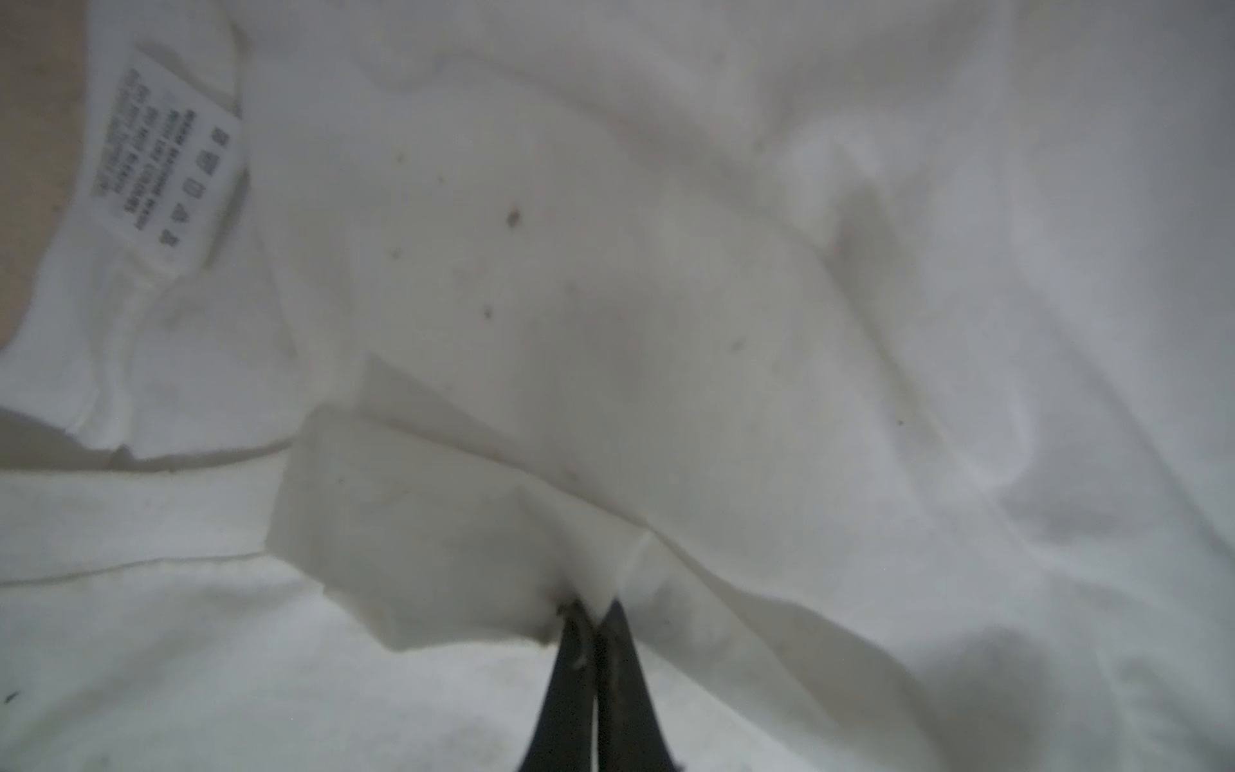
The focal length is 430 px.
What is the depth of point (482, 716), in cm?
11.0
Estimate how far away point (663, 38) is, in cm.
7.4
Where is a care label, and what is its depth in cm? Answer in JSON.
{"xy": [173, 159], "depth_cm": 8.3}
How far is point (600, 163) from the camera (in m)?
0.079
